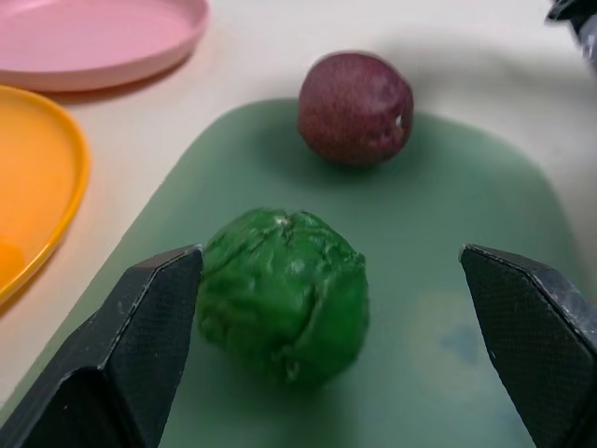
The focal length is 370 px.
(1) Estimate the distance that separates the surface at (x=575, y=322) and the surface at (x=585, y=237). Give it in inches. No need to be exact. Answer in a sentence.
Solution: The distance of the surface at (x=575, y=322) from the surface at (x=585, y=237) is about 6 in.
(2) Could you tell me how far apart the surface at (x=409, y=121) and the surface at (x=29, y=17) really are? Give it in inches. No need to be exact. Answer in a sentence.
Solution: The distance from the surface at (x=409, y=121) to the surface at (x=29, y=17) is 13 in.
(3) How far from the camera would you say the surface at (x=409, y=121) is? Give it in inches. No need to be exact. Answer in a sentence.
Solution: In camera coordinates, the surface at (x=409, y=121) has a depth of 7 in.
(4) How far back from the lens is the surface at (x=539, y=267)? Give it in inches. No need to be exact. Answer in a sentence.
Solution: In camera coordinates, the surface at (x=539, y=267) has a depth of 3 in.
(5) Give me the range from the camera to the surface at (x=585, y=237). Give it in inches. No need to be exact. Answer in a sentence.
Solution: The picture puts the surface at (x=585, y=237) at a depth of 7 in.
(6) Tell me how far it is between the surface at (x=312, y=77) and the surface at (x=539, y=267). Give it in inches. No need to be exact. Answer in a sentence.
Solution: Between the surface at (x=312, y=77) and the surface at (x=539, y=267), the distance is 6 in.
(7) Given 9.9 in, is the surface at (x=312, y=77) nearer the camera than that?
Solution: yep
